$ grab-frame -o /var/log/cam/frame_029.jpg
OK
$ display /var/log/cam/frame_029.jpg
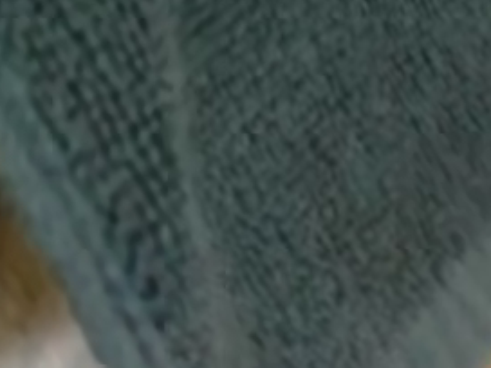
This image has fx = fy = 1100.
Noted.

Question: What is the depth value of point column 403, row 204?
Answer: 154 mm

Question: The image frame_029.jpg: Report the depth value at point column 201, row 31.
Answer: 127 mm

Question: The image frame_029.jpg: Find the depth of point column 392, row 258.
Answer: 153 mm

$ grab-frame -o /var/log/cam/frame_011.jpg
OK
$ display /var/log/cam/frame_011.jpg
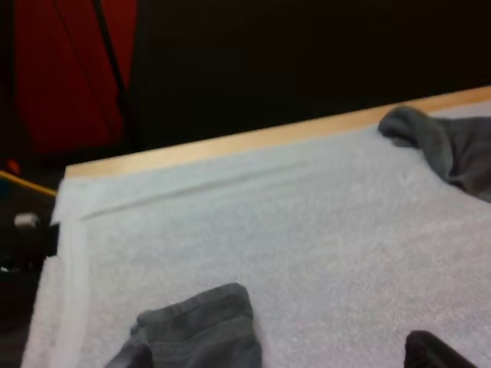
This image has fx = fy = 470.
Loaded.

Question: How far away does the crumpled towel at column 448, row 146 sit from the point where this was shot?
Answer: 668 mm

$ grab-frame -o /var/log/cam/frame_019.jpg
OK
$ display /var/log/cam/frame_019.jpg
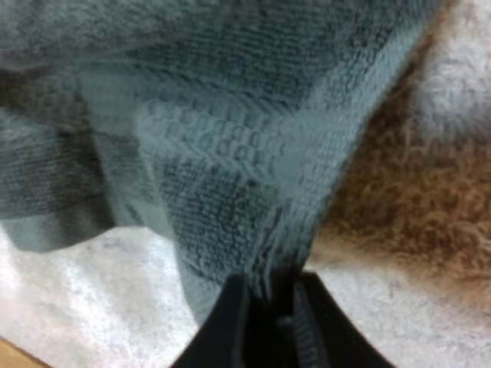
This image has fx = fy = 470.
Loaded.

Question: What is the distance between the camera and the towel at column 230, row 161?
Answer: 131 mm

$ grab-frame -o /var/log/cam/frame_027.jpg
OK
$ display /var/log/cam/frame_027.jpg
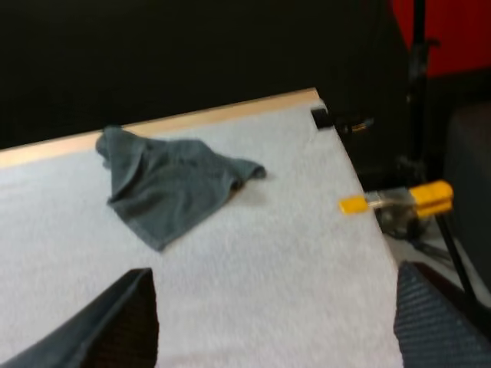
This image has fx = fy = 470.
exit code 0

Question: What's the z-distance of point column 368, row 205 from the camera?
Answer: 616 mm

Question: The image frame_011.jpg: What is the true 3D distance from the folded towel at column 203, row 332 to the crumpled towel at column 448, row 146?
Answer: 429 mm

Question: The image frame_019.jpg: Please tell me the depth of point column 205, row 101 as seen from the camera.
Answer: 135 mm

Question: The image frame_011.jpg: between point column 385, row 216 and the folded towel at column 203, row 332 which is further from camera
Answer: Point column 385, row 216

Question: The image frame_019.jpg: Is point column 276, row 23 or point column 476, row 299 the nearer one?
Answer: Point column 276, row 23

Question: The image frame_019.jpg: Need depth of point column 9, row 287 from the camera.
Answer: 326 mm

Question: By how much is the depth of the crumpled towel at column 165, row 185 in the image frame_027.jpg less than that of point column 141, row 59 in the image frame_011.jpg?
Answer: 465 mm

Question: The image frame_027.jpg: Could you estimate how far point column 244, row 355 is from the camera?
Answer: 480 mm

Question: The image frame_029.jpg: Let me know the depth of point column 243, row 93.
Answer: 133 mm

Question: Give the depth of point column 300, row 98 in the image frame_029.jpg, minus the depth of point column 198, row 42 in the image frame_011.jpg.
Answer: -1023 mm

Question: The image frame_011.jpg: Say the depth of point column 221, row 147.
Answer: 753 mm

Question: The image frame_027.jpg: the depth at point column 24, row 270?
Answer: 618 mm

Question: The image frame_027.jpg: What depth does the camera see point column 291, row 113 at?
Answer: 822 mm

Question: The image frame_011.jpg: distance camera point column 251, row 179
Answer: 685 mm

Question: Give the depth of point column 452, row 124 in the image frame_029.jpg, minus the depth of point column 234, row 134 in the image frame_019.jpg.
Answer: 30 mm

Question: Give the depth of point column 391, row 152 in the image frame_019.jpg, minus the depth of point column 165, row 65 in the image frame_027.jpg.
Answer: -1179 mm

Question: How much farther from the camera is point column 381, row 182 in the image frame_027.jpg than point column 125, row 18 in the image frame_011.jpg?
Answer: 409 mm

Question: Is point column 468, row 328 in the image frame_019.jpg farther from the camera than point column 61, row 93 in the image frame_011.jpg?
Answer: Nope

